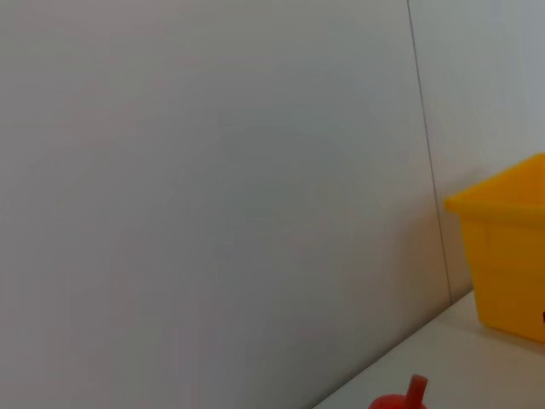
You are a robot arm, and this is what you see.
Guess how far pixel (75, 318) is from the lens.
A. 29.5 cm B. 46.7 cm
A. 29.5 cm
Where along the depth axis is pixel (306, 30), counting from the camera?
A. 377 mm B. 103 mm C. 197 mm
A. 377 mm
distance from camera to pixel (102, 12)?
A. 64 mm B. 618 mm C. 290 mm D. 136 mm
C. 290 mm
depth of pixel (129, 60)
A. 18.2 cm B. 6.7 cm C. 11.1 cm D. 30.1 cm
D. 30.1 cm
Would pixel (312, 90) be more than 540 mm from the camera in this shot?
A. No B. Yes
A. No
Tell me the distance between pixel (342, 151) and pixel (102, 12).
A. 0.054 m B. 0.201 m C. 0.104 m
B. 0.201 m
